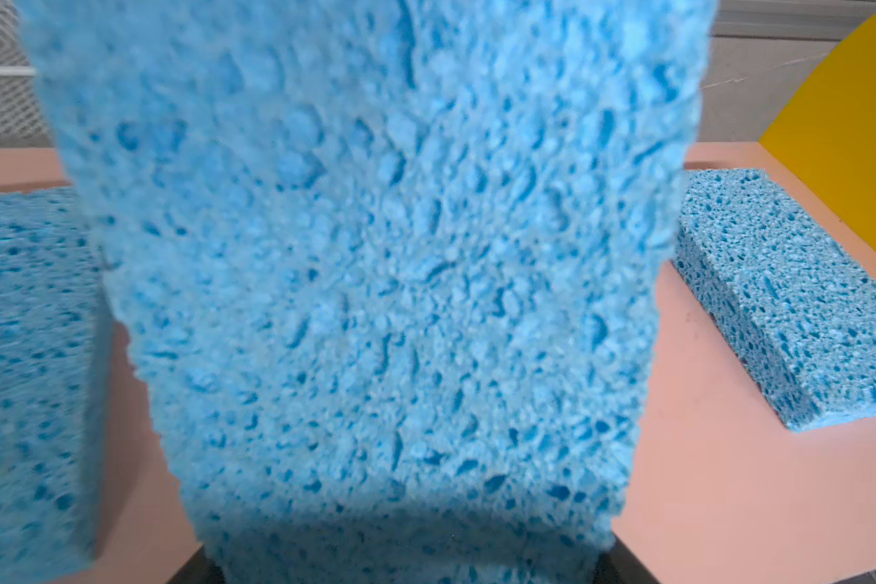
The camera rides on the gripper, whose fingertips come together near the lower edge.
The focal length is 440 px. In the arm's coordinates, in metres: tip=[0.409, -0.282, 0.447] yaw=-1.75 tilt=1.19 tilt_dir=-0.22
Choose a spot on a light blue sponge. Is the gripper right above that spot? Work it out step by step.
Light blue sponge: pixel (368, 222)
Spot straight below the gripper: (408, 543)
Offset right in the image ≈ -0.013 m
Offset up in the image ≈ 0.017 m
Image right, in the arm's axes = (cos(yaw), sin(yaw)) = (cos(-1.75), sin(-1.75)) = (-0.178, -0.984)
Image up, in the arm's axes = (-sin(yaw), cos(yaw)) = (0.984, -0.178)
Move = offset right × image right + offset up × image up = -0.013 × (-0.178, -0.984) + 0.017 × (0.984, -0.178) = (0.019, 0.010) m
Target = tip + move = (0.409, -0.282) + (0.019, 0.010) = (0.428, -0.272) m
Length of the move = √(0.019² + 0.010²) = 0.021 m
Lined up (within 0.02 m)? 0.021 ≥ 0.02, so no
